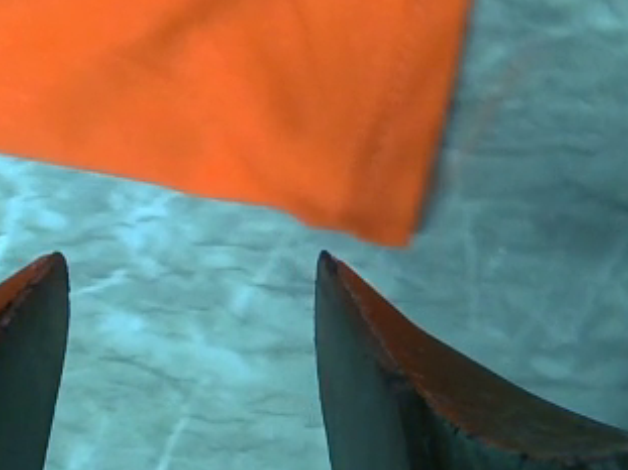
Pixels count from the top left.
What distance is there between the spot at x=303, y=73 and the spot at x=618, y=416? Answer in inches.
Approximately 4.6 in
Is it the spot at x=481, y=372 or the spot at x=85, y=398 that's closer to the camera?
The spot at x=481, y=372
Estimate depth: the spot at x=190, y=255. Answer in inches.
Approximately 8.8 in
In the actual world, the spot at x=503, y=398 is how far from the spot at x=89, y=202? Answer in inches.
Approximately 6.4 in
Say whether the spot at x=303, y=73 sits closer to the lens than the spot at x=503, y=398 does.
No
